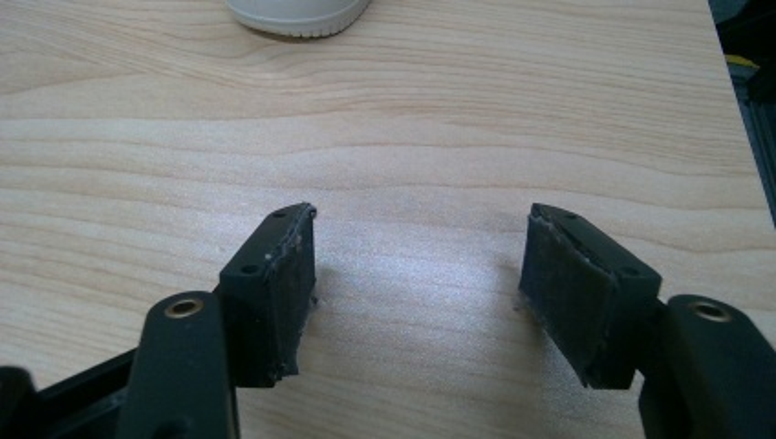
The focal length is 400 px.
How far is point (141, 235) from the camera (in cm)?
11.6
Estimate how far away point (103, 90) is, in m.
0.14
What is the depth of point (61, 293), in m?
0.11
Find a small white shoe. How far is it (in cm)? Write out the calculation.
Pixel: (308, 19)
Opposite edges: (237, 19), (355, 19)
Span in the image = 355 - 237 = 118 px
Real span ~ 4.6 cm
Distance from the camera = focal length * real span / span in the image = 400 * 4.6 / 118 = 15.6 cm
